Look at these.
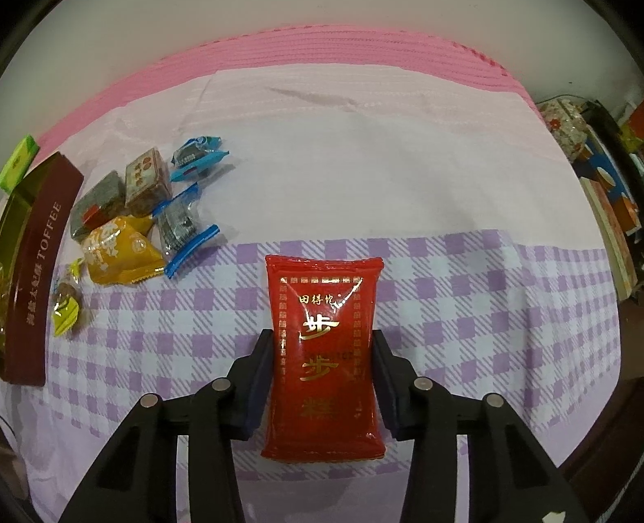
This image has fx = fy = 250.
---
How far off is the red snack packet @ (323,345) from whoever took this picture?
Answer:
Approximately 10.4 centimeters.
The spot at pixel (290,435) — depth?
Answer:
Approximately 9.0 centimeters.
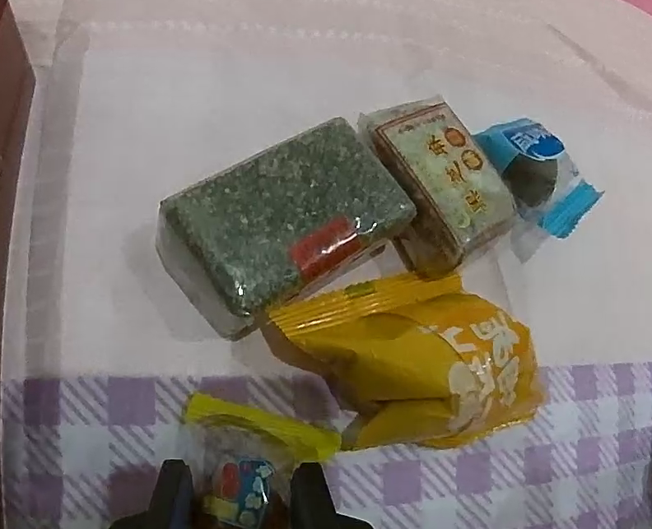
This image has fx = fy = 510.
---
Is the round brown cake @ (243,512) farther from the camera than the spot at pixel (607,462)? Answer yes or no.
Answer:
No.
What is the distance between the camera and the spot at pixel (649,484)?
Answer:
Approximately 14.2 centimeters.
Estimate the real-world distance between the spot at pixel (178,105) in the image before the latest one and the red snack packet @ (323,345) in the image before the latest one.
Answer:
Approximately 27.5 centimeters.
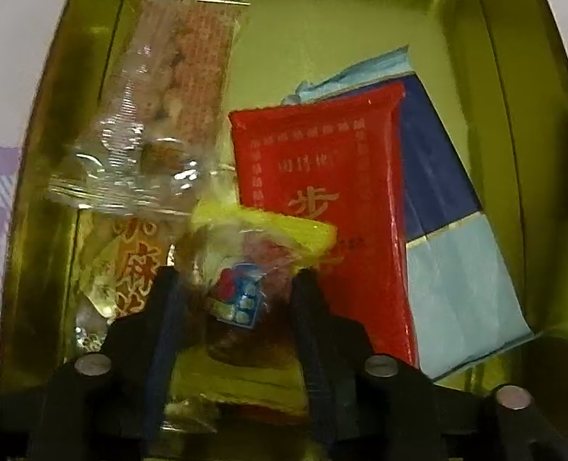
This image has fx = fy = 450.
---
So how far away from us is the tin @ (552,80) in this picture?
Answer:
Approximately 13.5 centimeters.
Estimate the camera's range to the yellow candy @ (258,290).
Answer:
Approximately 11.5 centimeters.
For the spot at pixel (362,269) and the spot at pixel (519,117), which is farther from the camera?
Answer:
The spot at pixel (519,117).
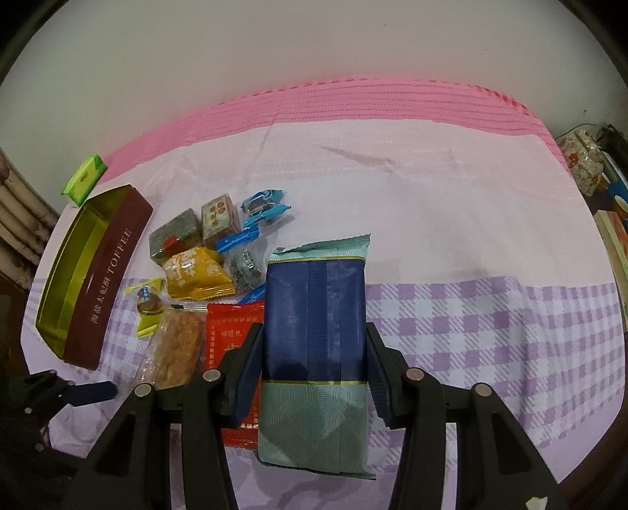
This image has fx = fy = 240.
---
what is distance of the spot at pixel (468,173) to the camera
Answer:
Approximately 20.2 centimeters.
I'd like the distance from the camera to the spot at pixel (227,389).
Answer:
Approximately 7.1 centimeters.
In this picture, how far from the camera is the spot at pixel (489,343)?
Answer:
Approximately 13.2 centimeters.
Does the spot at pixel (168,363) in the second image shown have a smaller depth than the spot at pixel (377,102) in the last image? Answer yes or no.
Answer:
Yes.
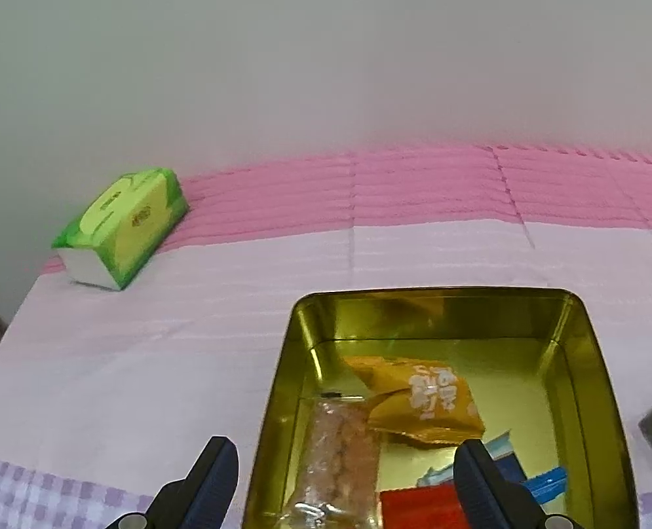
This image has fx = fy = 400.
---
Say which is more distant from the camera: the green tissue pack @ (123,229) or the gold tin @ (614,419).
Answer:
The green tissue pack.
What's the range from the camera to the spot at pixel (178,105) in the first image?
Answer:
Approximately 20.0 centimeters.
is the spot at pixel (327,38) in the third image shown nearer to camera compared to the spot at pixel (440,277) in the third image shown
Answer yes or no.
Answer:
No.
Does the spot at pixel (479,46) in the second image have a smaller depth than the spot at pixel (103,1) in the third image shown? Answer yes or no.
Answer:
No.
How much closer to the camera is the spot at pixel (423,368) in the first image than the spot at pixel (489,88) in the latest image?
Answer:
26.9 centimeters.
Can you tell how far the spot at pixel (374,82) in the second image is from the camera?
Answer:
Approximately 16.3 centimeters.
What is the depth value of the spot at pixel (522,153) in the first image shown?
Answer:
Approximately 18.4 centimeters.
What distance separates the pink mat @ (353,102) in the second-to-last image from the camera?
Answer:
Approximately 29.4 centimeters.
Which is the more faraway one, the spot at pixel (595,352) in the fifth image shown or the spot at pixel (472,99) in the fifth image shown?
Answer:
The spot at pixel (472,99) in the fifth image shown.
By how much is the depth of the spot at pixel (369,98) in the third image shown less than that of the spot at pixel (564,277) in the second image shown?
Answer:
2.1 centimeters.
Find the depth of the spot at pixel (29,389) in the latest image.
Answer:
Approximately 29.2 centimeters.
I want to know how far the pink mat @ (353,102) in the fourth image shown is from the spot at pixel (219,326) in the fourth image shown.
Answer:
Approximately 34.2 centimeters.
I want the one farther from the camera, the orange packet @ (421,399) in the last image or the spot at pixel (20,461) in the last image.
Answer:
The spot at pixel (20,461) in the last image.
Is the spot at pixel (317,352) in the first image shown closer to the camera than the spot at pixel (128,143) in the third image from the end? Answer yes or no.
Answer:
Yes.
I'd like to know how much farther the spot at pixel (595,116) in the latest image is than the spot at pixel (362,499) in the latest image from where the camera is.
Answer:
Approximately 20.9 centimeters.
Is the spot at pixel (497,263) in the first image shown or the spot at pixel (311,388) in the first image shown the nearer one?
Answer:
The spot at pixel (311,388) in the first image shown.
